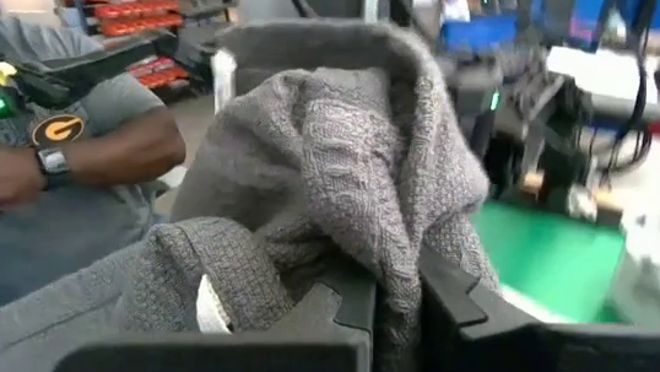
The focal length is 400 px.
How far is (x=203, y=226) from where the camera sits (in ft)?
0.343

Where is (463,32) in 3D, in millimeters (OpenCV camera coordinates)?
(952, -1095, 2783)

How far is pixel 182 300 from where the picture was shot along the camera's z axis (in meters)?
0.103

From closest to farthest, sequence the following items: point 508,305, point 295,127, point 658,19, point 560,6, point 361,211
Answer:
point 508,305 → point 361,211 → point 295,127 → point 560,6 → point 658,19

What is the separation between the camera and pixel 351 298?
0.069 metres

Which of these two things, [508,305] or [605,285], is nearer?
[508,305]

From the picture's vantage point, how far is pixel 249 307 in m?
0.098

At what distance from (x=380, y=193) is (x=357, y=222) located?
1.0 cm

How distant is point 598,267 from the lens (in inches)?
26.52

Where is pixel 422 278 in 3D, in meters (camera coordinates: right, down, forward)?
(0.019, 0.019, 0.082)

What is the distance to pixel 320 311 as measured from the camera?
2.54 inches

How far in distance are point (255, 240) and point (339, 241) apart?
0.027 meters

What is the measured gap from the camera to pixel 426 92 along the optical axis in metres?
0.103

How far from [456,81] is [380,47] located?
18.9cm

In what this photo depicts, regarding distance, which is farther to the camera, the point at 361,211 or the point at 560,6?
the point at 560,6

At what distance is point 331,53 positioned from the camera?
4.77 inches

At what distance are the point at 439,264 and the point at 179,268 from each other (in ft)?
0.208

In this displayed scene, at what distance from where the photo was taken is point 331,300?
2.68 inches

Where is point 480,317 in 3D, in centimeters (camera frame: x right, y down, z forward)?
(2.4, 2.1, 6.2)

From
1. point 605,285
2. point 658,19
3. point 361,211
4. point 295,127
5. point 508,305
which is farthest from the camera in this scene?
point 658,19

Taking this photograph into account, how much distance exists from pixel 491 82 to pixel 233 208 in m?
0.236

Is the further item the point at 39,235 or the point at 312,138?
the point at 39,235

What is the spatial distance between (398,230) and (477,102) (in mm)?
226
